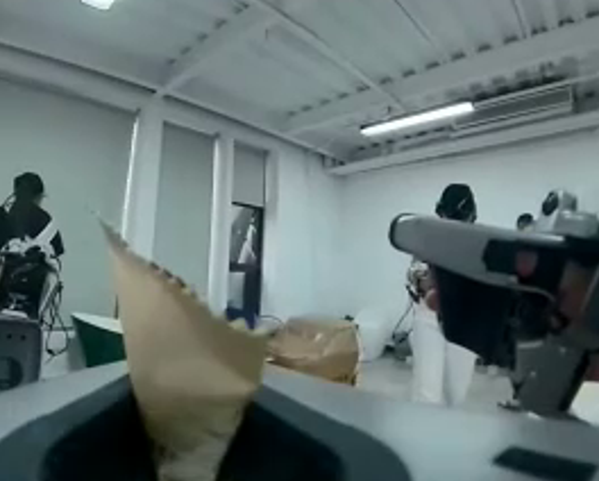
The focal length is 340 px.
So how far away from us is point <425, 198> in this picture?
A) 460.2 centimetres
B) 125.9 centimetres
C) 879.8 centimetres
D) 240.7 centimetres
A
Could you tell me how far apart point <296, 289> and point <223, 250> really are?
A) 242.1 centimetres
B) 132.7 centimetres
B
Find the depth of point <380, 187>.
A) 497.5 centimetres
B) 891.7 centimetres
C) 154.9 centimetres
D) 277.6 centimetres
A
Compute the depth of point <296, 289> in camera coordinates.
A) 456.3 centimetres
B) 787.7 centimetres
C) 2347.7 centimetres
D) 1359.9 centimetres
A
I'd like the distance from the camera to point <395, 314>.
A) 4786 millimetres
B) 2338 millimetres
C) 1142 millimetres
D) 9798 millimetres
A
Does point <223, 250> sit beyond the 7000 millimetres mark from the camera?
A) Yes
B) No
B
